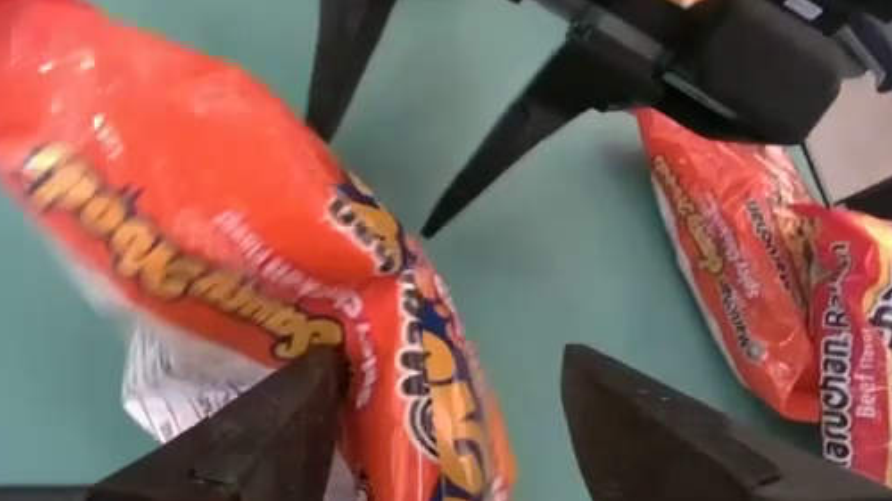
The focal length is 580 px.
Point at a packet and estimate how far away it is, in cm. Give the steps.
Pixel: (218, 209)
Opposite edges: (154, 320), (341, 166)
Size in the image = sqrt((341 - 154)^2 + (320 - 166)^2) = 242 px
Real size: about 4.5 cm
Distance = focal length * real size / size in the image = 580 * 4.5 / 242 = 10.8 cm
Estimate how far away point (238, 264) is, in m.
0.10
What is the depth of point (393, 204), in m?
0.20
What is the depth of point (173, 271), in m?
0.10
